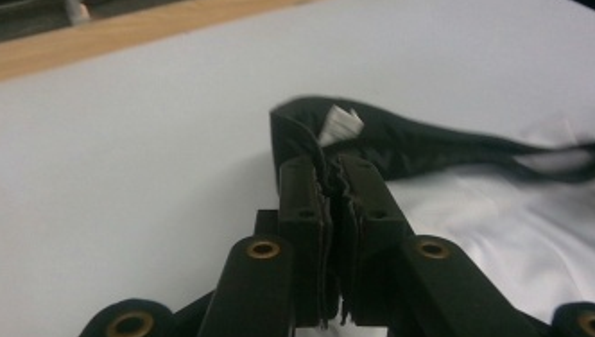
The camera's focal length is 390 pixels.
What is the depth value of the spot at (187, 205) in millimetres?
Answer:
233
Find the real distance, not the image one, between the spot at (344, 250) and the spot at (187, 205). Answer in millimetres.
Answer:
166
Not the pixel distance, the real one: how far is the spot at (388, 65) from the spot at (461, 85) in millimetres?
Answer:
63
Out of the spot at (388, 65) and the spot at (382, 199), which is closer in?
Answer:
spot at (382, 199)
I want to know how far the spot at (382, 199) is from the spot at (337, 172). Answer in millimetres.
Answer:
20
